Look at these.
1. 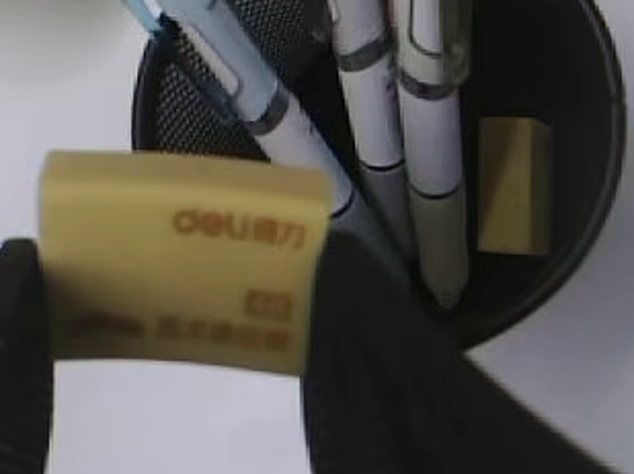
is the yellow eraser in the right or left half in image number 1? left
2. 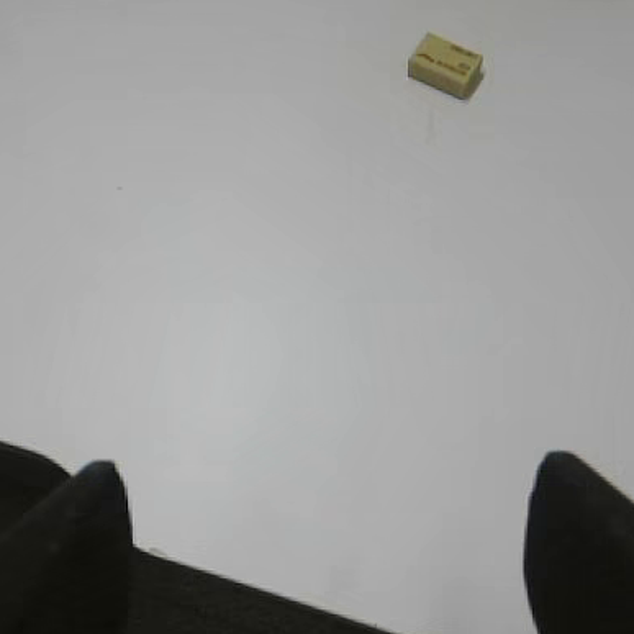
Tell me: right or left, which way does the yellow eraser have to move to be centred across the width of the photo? left
